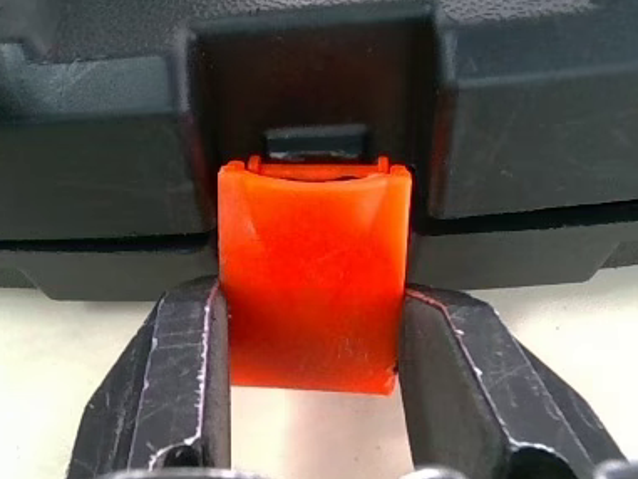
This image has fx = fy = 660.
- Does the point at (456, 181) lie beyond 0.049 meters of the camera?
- yes
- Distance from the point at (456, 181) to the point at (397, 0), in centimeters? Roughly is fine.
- 3 centimeters
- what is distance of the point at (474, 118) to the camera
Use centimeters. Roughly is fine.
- 9 centimeters
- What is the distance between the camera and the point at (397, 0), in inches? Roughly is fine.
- 3 inches
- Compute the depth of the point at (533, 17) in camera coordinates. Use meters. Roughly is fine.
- 0.09 meters
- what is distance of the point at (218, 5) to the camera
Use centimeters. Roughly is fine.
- 9 centimeters
